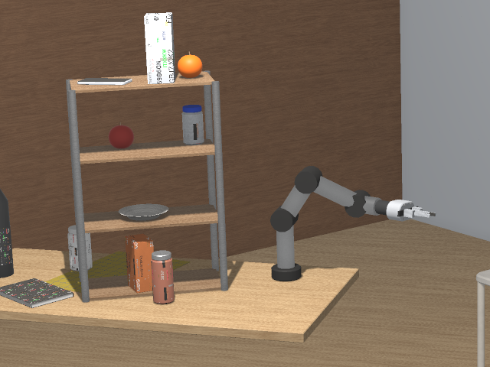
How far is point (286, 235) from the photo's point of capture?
413.1 centimetres

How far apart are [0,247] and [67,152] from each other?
248.4 cm

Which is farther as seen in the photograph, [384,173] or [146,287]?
[384,173]

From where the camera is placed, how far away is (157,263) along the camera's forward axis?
3.950 meters

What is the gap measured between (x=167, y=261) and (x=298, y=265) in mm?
443

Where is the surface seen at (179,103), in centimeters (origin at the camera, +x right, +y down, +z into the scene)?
(-33.0, -40.3, 704.7)

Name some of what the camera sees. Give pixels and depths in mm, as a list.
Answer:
- book [34, 293]: 4089 mm
- box [139, 262]: 4048 mm

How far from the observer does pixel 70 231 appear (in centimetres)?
430.1

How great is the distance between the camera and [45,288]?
4.128m

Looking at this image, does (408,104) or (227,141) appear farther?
(408,104)

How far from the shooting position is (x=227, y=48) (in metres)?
7.154

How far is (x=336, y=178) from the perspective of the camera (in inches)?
303.63

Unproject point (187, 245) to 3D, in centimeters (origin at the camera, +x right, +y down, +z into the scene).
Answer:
(-29.4, 32.2, 722.4)

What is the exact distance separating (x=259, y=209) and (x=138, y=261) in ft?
11.240

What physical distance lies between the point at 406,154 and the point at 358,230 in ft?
1.732

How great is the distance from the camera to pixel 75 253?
14.134 feet

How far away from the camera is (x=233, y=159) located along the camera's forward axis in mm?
7296

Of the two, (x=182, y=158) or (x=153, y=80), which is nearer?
(x=153, y=80)
